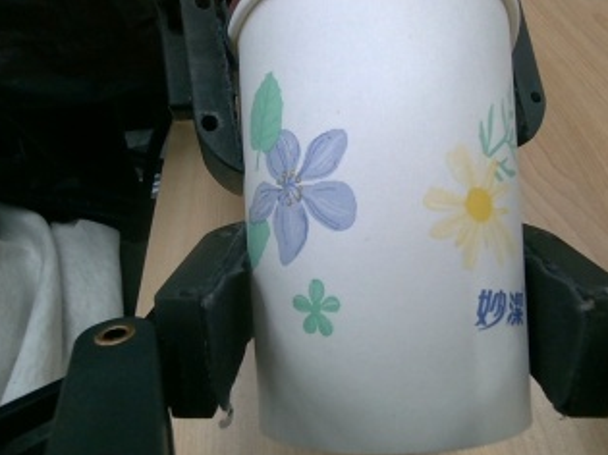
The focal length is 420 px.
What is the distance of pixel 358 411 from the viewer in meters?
0.070

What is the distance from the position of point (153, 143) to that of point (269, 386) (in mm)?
358

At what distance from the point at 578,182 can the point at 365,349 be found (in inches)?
8.15

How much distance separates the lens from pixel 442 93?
0.071 meters

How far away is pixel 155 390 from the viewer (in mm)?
58

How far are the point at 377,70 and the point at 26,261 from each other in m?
0.308

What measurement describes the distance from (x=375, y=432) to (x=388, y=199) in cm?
3.9

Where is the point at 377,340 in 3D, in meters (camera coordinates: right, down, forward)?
(0.012, 0.019, 0.069)

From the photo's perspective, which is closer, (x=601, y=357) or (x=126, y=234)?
(x=601, y=357)

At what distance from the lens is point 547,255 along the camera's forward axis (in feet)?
0.255

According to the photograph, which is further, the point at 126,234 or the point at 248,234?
the point at 126,234

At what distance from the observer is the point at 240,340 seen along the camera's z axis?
0.082 meters

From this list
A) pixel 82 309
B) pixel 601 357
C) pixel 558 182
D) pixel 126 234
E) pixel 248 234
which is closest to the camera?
pixel 601 357

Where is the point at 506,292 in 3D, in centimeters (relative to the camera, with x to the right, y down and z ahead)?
(3.7, 1.2, 7.4)

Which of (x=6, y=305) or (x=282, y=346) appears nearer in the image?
(x=282, y=346)

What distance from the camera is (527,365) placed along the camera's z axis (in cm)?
7.7

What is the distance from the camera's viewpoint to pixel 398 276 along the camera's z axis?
0.069 m

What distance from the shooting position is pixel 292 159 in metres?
0.076

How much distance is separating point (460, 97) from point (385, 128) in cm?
1.5

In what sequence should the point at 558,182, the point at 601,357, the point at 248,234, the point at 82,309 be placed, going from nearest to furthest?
the point at 601,357 < the point at 248,234 < the point at 558,182 < the point at 82,309

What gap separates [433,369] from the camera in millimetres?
69

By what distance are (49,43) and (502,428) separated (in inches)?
12.35

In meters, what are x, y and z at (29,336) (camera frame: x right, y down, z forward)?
(-0.146, 0.059, 0.238)
